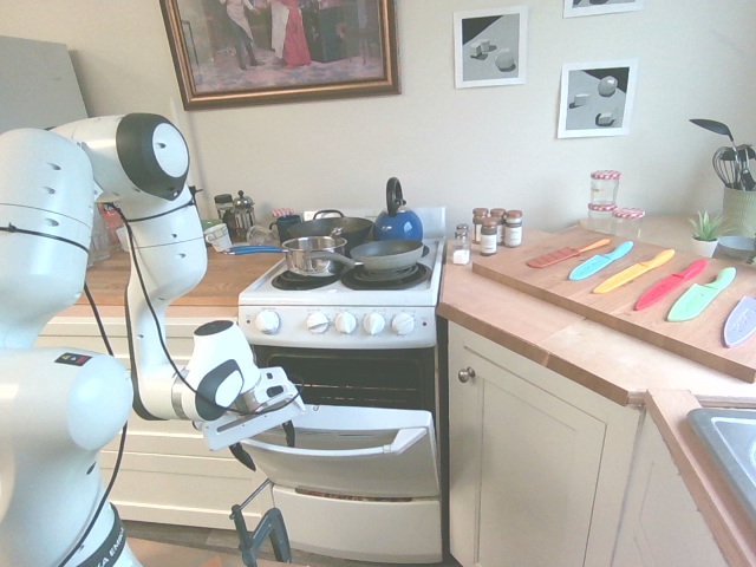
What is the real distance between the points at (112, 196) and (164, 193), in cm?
6.5
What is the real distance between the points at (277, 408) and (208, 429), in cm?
13.1
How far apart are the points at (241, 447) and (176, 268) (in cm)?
42.3
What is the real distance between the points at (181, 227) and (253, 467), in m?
0.538
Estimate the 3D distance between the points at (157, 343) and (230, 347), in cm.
12.2
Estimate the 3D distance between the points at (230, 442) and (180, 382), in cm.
21.9
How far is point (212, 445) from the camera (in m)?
0.896
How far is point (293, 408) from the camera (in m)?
0.931
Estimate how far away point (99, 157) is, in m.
0.563
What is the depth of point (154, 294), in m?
0.710
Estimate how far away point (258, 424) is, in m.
0.915
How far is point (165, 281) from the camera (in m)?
0.696
